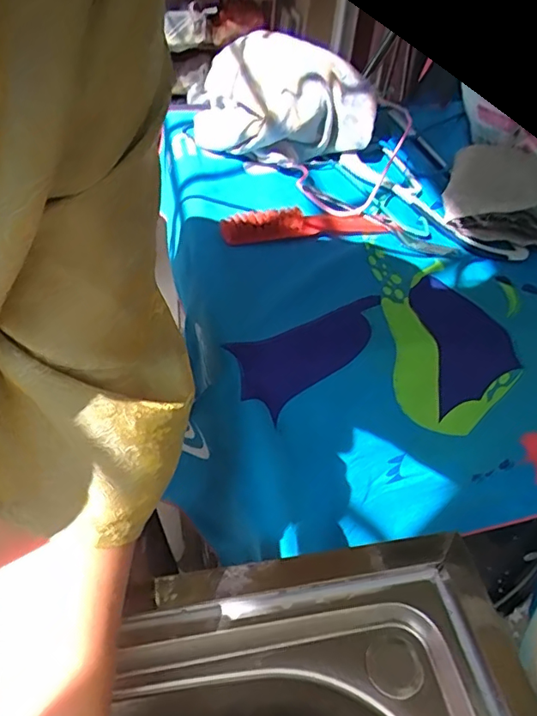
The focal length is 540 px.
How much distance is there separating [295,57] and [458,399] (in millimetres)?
457

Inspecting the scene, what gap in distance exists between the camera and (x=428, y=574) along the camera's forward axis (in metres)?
0.395

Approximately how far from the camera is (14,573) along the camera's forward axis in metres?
0.274

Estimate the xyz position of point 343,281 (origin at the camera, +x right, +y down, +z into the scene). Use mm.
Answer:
(70, -72, 500)

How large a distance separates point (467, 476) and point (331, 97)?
45.1 cm

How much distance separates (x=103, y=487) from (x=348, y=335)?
0.259 m

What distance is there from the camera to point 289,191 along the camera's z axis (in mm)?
594

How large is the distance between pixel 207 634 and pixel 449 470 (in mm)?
321

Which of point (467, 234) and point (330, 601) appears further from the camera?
point (467, 234)

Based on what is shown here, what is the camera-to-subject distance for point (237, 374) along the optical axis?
1.353 feet

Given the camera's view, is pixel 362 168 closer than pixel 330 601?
No

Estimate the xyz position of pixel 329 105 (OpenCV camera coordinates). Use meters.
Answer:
(0.069, -0.286, 0.606)

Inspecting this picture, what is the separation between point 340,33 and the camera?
6.235ft

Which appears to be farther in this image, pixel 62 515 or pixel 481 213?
pixel 481 213

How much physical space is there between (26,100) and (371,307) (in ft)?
1.164

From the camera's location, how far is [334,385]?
18.16 inches

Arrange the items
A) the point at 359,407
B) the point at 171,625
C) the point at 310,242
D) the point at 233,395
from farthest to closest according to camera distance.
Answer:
the point at 310,242 > the point at 359,407 > the point at 233,395 > the point at 171,625

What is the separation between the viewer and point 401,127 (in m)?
0.660

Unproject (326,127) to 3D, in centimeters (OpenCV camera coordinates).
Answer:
(6.7, -26.7, 62.1)

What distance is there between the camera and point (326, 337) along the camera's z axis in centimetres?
46.4

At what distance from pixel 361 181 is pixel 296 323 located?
22.9cm

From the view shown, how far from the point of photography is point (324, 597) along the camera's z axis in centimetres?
38.1

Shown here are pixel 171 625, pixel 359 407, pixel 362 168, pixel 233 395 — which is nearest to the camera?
pixel 171 625
